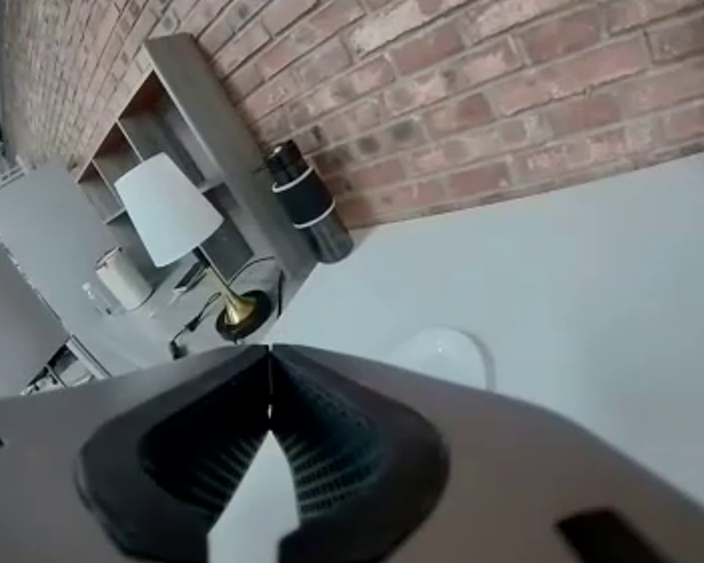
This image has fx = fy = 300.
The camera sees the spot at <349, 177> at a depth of 59.6 centimeters.
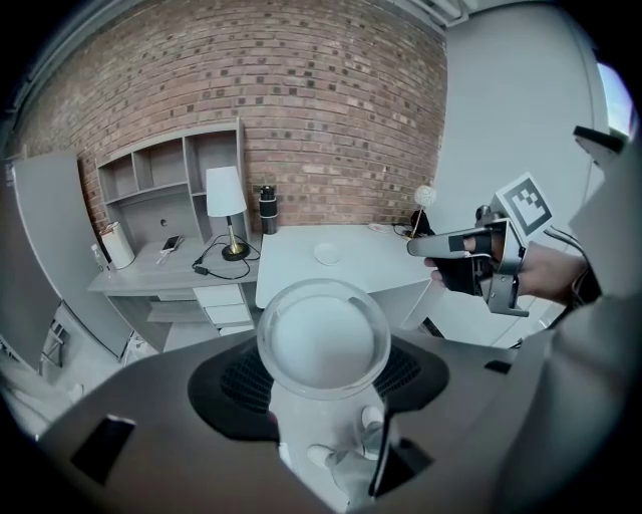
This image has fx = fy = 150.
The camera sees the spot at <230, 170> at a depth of 46.1 centimeters.
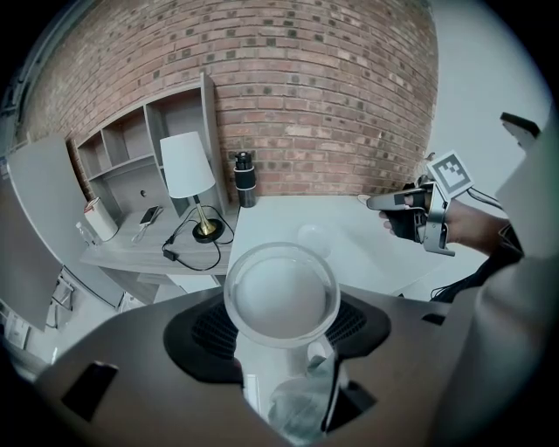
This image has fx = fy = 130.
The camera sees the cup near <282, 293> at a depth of 8.6 centimeters.
